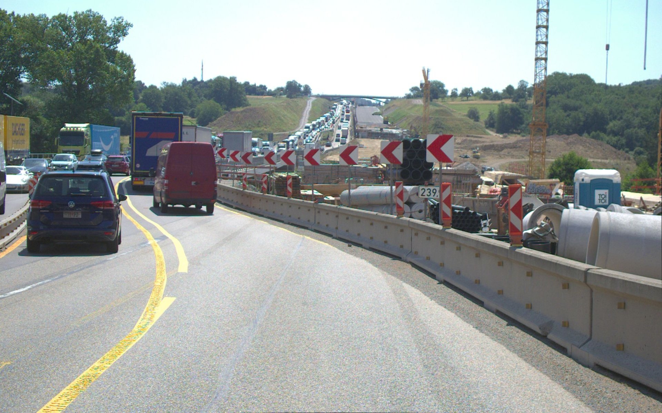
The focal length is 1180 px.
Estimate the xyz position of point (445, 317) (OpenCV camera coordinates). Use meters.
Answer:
(1.34, 1.31, 13.55)

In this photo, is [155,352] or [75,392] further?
[155,352]

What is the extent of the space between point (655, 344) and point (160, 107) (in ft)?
172

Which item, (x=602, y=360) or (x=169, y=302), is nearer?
(x=602, y=360)

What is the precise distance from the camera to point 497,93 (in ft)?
69.3

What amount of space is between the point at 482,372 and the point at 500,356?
33.9 inches

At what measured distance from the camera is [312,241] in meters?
28.5

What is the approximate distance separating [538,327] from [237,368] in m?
3.56

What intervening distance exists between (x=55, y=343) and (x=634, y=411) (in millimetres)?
5487

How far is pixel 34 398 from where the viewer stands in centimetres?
824

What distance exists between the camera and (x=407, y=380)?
30.3 feet

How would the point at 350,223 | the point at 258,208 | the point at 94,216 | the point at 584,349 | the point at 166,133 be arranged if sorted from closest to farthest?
the point at 584,349, the point at 94,216, the point at 350,223, the point at 258,208, the point at 166,133

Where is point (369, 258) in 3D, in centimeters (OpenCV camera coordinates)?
(80, 109, 2296)

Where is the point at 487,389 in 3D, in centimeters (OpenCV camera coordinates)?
(118, 139, 881)

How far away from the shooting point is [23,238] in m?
27.0

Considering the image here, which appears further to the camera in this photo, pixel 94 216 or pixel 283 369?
pixel 94 216

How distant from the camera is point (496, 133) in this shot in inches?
835

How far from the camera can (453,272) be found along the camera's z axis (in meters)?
17.9

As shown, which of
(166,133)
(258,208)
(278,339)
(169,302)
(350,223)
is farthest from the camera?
(166,133)

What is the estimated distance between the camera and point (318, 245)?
27011 millimetres

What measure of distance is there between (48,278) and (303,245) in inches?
393

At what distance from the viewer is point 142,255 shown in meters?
22.9

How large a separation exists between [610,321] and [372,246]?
16.9 metres
